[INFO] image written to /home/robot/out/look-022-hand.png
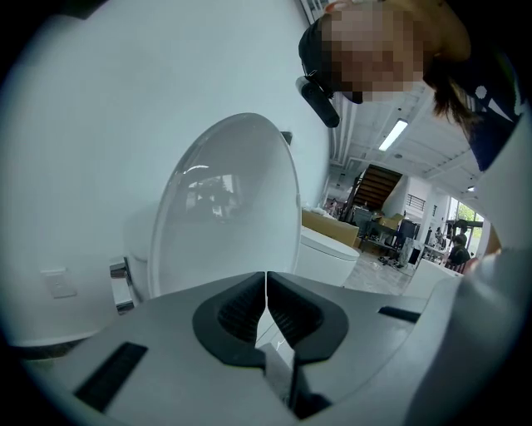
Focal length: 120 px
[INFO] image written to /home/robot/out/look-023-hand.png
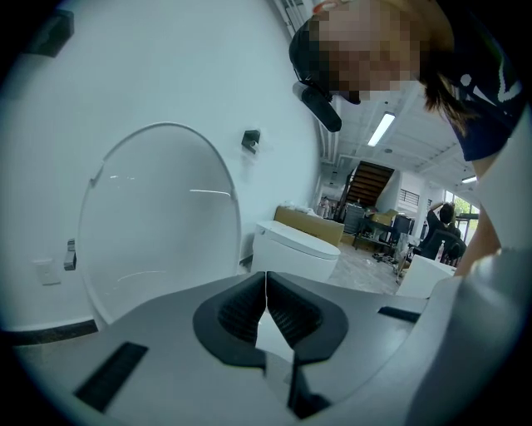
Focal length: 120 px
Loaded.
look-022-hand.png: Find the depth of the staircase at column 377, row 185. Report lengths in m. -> about 3.81 m
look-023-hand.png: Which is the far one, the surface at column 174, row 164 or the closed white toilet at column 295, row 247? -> the closed white toilet at column 295, row 247
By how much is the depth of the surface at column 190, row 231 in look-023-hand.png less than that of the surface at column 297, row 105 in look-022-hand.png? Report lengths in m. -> 0.66 m
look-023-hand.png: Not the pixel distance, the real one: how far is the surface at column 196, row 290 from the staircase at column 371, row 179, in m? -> about 5.66 m
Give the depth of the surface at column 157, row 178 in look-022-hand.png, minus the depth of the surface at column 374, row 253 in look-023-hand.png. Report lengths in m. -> -2.51 m
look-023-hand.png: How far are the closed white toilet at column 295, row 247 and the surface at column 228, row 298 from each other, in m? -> about 0.87 m
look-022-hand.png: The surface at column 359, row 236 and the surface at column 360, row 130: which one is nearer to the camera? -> the surface at column 360, row 130
